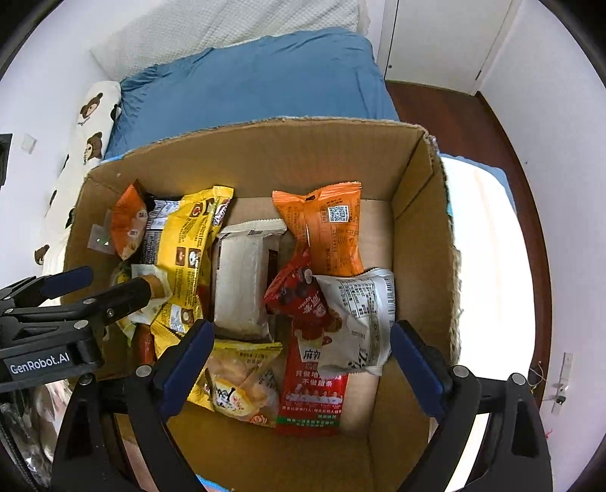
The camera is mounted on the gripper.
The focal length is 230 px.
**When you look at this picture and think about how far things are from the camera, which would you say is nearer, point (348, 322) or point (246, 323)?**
point (348, 322)

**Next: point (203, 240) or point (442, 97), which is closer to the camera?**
point (203, 240)

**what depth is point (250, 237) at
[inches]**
7.8 inches

